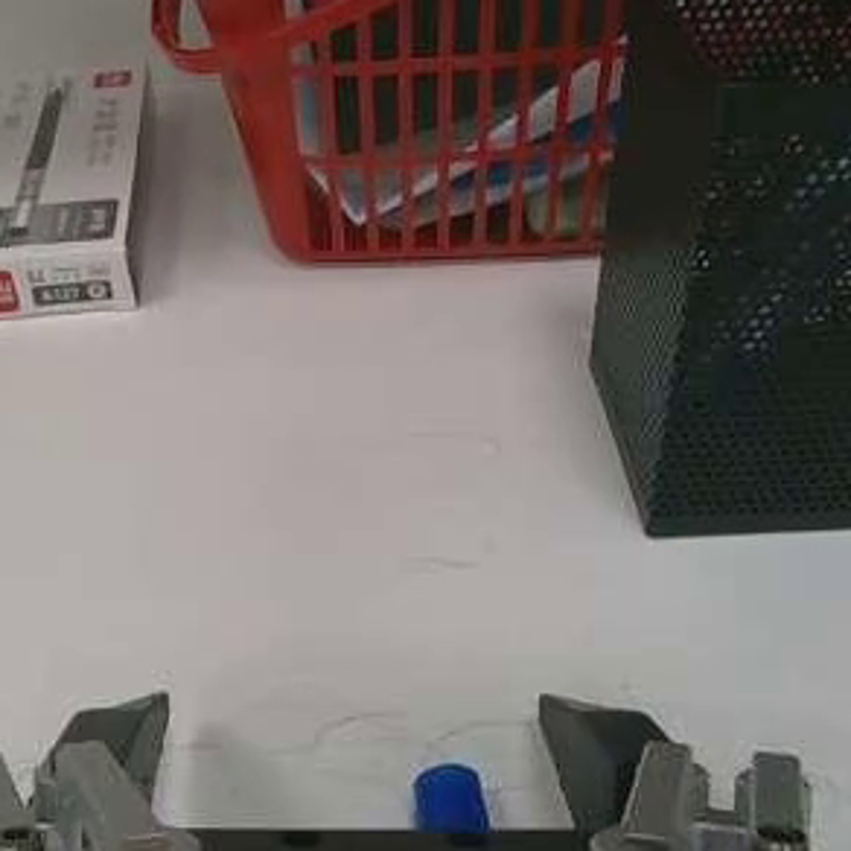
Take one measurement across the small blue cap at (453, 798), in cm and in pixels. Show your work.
Physical size: about 1.3 cm
Edges: (415, 798), (488, 798)
Size in pixels = 488 - 415 = 73 px
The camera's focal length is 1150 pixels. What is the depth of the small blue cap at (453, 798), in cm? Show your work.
Distance = focal length * physical size / size in pixels = 1150 * 1.3 / 73 = 20.5 cm
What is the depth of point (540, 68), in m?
0.32
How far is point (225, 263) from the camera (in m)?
0.38
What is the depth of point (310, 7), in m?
0.30
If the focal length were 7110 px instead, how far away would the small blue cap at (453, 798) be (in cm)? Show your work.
Distance = focal length * physical size / size in pixels = 7110 * 1.3 / 73 = 126.6 cm
